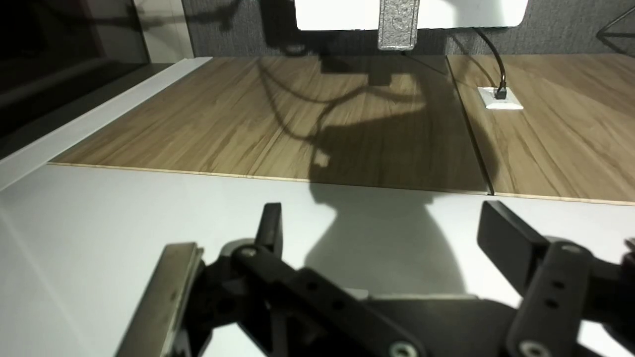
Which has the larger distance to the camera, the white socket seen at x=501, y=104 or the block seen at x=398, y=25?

the white socket

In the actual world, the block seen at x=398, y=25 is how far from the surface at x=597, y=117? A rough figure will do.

approximately 640 mm

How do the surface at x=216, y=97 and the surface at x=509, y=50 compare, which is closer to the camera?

the surface at x=216, y=97

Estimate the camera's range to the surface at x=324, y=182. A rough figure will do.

approximately 686 mm

